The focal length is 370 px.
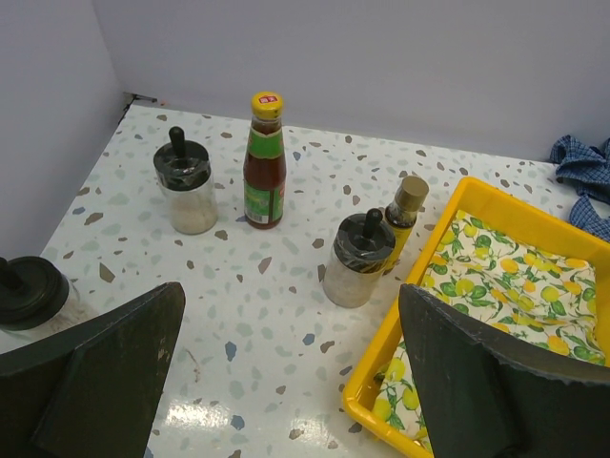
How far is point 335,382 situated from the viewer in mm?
404

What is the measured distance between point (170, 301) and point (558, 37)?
649 mm

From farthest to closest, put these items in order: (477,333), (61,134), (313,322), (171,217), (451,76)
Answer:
(451,76)
(61,134)
(171,217)
(313,322)
(477,333)

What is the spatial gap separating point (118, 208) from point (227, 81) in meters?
0.28

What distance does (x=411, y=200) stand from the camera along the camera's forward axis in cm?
38.0

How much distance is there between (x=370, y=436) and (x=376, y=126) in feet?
1.67

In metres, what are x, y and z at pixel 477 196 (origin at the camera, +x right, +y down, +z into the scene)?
(0.238, -0.052, 0.532)

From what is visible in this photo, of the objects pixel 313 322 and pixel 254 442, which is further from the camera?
pixel 313 322

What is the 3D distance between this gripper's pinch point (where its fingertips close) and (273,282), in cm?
32.3

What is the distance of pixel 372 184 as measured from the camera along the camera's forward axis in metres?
0.59

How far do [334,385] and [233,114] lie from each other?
0.50 m

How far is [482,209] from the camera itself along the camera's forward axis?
21.28 inches

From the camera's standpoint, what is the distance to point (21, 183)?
0.45 m

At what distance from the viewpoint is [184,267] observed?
46.5 cm

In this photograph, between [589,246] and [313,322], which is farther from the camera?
[589,246]

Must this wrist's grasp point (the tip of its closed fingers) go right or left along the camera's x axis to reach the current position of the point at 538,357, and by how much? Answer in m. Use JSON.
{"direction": "right", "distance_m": 0.057}

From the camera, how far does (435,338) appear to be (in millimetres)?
109

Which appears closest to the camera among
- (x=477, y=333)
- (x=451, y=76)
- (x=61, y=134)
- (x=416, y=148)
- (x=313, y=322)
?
(x=477, y=333)

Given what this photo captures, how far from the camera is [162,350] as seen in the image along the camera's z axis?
125mm

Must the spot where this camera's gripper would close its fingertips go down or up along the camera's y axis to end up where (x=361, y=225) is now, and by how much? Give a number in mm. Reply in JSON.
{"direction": "up", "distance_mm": 31}

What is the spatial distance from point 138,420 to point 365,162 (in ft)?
1.81

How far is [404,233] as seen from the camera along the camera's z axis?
0.42 meters

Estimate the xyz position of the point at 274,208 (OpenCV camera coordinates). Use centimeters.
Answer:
(-4.7, -3.0, 48.1)

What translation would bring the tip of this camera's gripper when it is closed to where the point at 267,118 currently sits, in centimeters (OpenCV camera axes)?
(-3.6, -14.0, 23.0)

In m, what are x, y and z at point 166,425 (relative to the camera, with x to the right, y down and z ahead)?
(-0.142, 0.189, 0.362)

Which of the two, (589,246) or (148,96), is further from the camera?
(148,96)

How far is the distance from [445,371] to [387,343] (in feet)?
0.97
